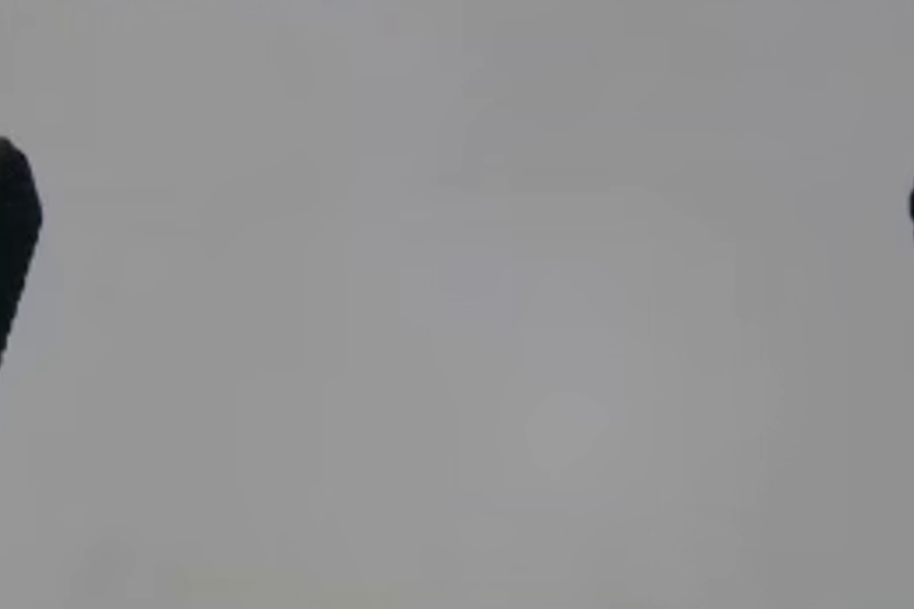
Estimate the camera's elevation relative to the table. 227 millimeters
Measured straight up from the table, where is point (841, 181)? 0 millimeters
